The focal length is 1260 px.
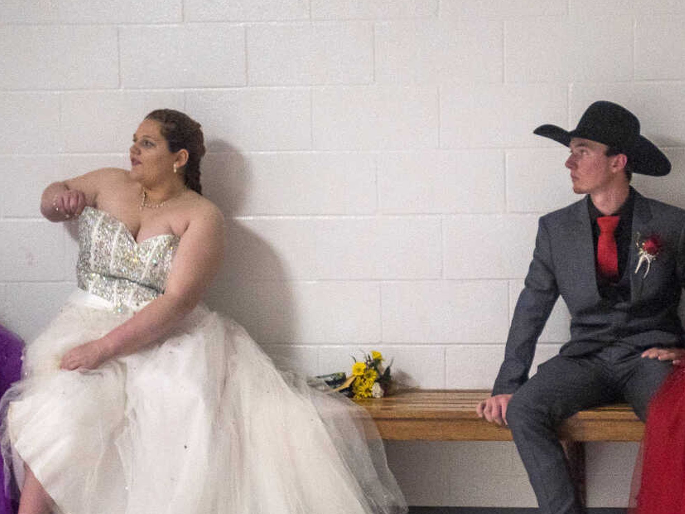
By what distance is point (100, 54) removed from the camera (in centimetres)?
437

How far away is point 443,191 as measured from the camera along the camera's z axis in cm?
422

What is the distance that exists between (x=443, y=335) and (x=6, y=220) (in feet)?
5.21

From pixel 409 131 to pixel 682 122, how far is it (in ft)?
2.94

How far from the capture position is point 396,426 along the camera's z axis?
3899 millimetres

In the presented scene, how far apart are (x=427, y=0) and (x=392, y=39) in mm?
172

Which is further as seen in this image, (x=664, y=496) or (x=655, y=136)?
(x=655, y=136)

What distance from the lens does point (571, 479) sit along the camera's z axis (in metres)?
3.65

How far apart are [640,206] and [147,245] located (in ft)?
5.17

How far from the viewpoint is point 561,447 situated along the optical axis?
12.0 feet

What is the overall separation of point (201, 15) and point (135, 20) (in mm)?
233

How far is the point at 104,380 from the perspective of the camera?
3.80 meters

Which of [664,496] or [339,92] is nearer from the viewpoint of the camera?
[664,496]

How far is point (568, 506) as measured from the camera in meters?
3.60

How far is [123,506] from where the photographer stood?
369cm

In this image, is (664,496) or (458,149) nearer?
(664,496)

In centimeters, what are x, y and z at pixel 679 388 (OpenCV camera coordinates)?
(97, 38, 357)

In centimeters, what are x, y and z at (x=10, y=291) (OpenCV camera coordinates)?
(-117, 12, 447)

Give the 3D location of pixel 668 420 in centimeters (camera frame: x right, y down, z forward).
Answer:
(91, 46, 349)

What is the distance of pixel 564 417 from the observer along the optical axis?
147 inches

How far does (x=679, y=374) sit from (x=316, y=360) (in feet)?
4.16
